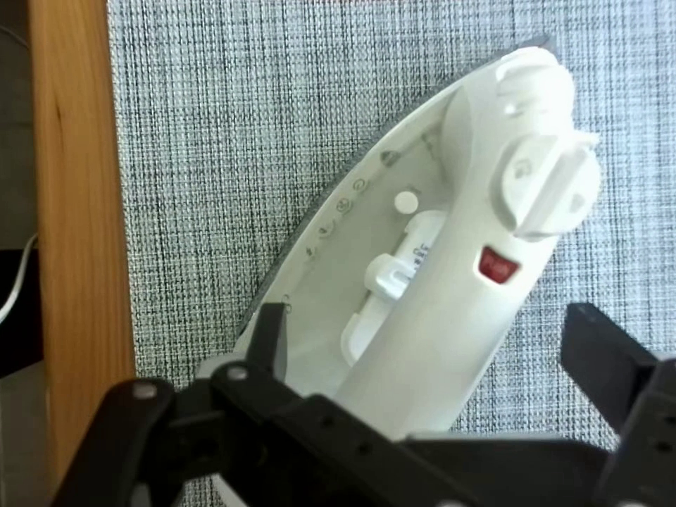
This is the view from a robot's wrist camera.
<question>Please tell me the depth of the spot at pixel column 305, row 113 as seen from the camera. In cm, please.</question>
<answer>25.3</answer>
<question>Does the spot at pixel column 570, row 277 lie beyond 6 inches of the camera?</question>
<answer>yes</answer>
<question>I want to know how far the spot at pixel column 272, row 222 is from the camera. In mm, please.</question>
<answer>256</answer>
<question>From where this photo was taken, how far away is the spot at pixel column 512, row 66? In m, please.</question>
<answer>0.191</answer>
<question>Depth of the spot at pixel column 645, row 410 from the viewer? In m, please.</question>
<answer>0.095</answer>
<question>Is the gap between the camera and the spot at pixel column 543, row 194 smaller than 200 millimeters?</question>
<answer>yes</answer>
